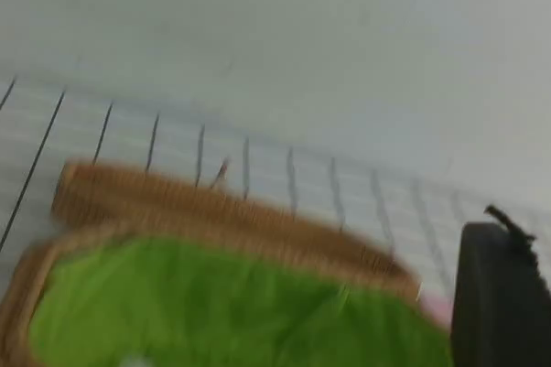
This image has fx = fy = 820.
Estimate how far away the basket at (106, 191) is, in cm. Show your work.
Physical span ≈ 25.2 cm
Edge pixels: (59, 184), (393, 257)
Span in pixels = √((393 − 59)² + (257 − 184)²) = 342 px
Distance = focal length × physical span / span in pixels = 820 × 25.2 / 342 = 60.4 cm
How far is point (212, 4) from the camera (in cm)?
76.1
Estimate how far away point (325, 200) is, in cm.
76.8
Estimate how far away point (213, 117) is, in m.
0.82
